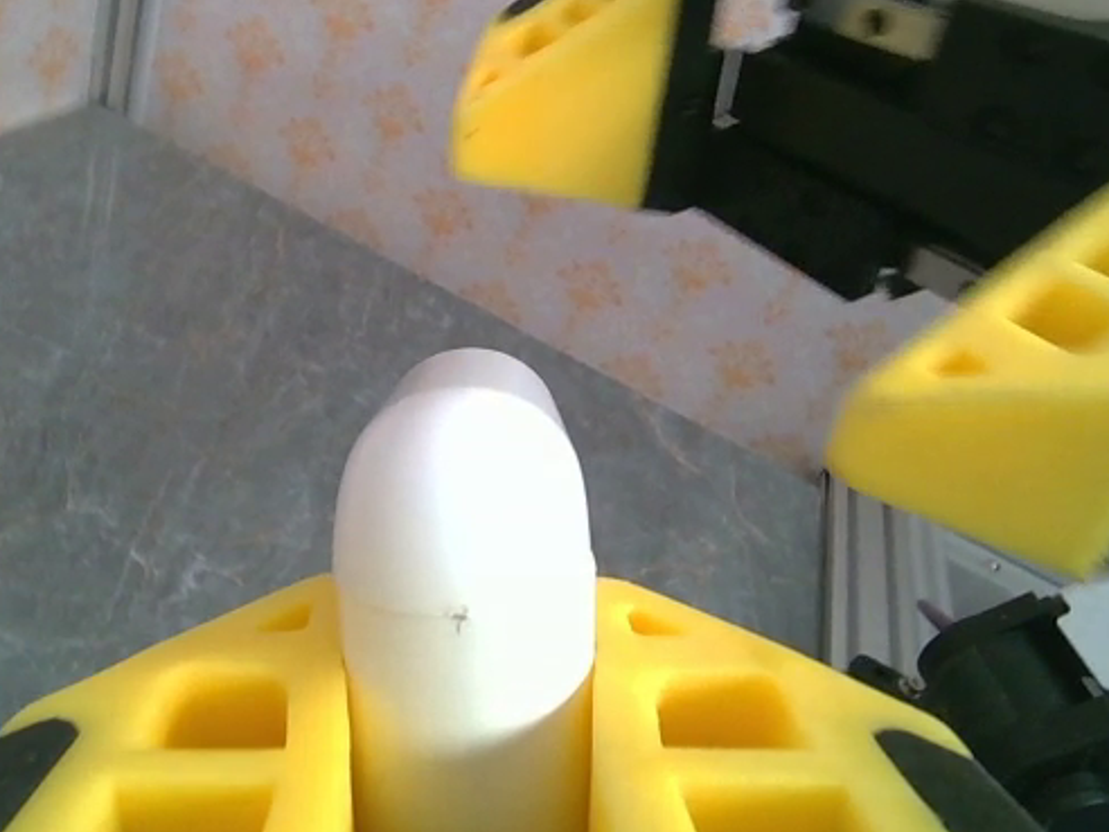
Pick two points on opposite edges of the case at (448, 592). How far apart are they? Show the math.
Real size ≈ 2.0 cm
Edges: (339, 592), (596, 592)
Size in the image = 596 - 339 = 257 px
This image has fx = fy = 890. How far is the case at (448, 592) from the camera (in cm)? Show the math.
Depth = focal length × real size / size in the image = 890 × 2.0 / 257 = 6.9 cm
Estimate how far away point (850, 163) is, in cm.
19.2
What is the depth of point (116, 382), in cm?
53.4
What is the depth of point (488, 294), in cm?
78.9
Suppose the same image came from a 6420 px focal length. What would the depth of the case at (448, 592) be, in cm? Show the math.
Depth = focal length × real size / size in the image = 6420 × 2.0 / 257 = 50.0 cm
